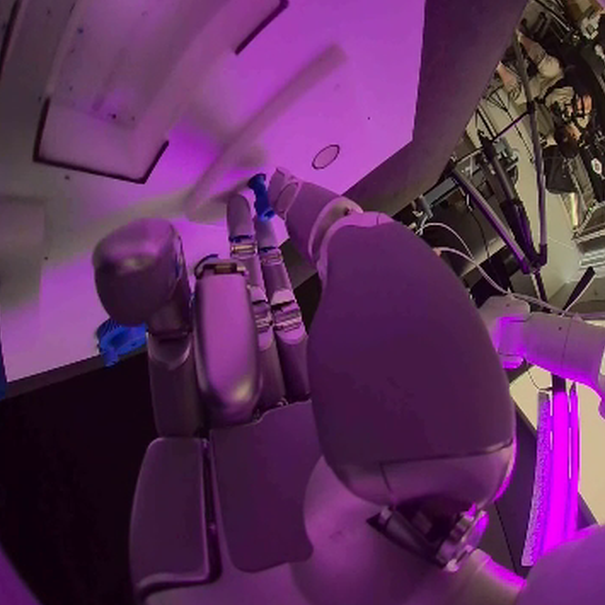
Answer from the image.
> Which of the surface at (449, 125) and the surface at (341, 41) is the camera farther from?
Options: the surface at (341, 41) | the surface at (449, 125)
the surface at (449, 125)
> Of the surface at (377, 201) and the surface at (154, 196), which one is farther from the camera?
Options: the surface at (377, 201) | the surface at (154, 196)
the surface at (377, 201)
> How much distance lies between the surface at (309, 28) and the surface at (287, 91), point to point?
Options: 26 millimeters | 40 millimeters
26 millimeters
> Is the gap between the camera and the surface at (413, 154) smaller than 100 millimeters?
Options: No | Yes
No
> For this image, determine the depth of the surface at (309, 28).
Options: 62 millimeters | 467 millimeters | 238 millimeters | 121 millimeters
62 millimeters
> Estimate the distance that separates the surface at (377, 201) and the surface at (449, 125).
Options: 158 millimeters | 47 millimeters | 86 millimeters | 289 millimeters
158 millimeters
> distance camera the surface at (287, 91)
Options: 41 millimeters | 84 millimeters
84 millimeters
